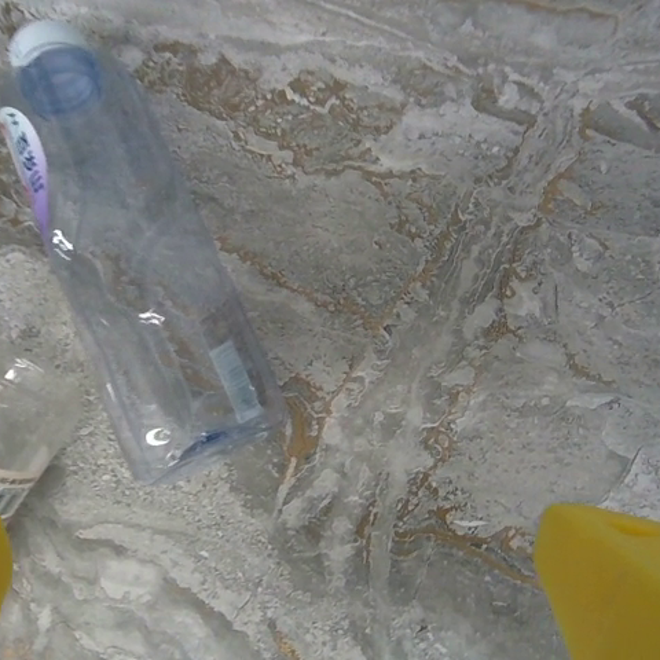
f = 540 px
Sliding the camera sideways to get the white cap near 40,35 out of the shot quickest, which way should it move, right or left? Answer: Right
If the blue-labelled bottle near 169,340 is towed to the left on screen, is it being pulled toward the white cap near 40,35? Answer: Yes
